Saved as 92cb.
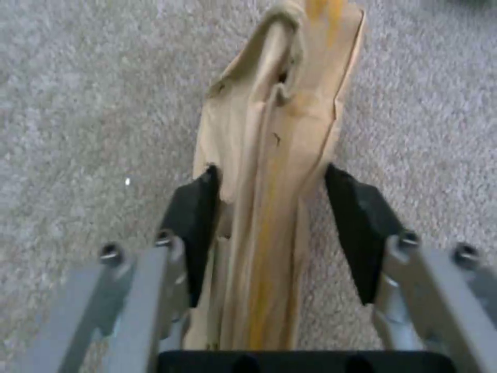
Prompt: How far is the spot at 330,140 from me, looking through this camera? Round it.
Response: 13 centimeters

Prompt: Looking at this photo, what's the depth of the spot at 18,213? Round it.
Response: 13 centimeters

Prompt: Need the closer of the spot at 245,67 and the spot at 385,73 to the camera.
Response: the spot at 245,67

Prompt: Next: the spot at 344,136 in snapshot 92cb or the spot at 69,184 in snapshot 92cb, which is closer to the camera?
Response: the spot at 69,184 in snapshot 92cb

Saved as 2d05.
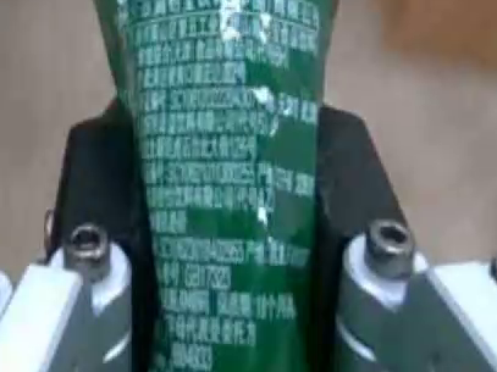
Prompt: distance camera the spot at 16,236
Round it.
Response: 41 centimeters

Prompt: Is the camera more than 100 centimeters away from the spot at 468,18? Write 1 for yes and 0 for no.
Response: 0

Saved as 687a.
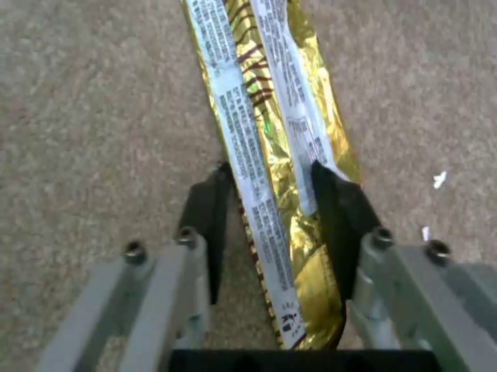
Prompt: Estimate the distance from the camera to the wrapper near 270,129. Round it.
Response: 12 centimeters

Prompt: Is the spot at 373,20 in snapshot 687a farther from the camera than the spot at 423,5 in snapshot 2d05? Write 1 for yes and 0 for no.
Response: 0

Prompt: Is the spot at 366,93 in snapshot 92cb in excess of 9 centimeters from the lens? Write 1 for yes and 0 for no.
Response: 1

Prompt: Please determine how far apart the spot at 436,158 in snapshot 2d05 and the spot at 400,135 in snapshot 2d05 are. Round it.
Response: 5 centimeters

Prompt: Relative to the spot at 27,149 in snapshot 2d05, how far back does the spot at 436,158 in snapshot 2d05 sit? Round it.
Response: 26 centimeters

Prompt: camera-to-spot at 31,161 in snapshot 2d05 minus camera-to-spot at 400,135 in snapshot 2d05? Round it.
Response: -24 centimeters

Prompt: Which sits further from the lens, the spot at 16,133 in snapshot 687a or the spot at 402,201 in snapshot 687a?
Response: the spot at 402,201 in snapshot 687a

